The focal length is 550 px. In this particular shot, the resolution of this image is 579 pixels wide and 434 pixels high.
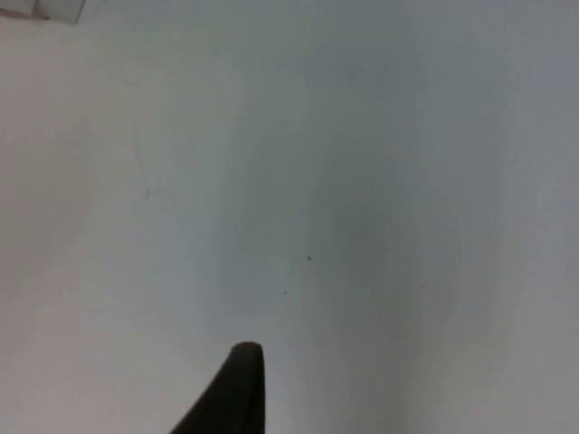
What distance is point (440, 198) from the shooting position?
1.165 feet

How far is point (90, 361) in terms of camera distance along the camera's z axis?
33.9 centimetres

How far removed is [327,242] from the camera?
1.151 feet

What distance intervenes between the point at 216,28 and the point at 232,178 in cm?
10.7

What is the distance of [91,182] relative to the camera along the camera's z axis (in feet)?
1.19

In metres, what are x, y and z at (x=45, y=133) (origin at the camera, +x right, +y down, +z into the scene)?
(-0.161, -0.066, 0.368)

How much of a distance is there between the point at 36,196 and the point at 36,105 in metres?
0.06

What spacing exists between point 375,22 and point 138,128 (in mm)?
176

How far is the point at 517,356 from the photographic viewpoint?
33.6 cm

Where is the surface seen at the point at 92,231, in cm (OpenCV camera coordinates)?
(-12.5, -0.1, 35.5)

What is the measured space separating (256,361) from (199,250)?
24.9 cm

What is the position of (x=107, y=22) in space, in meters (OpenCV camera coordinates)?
(-0.125, -0.145, 0.383)

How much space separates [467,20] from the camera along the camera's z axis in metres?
0.38

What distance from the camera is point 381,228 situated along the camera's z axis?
352 millimetres

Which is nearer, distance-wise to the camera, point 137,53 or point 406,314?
point 406,314

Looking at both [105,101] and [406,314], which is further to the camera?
[105,101]

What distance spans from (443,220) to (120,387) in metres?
0.23

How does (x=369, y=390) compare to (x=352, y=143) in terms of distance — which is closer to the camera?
(x=369, y=390)

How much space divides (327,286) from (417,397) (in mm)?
85

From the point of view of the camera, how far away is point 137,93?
372 millimetres

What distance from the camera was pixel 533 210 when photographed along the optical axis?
35.2 centimetres
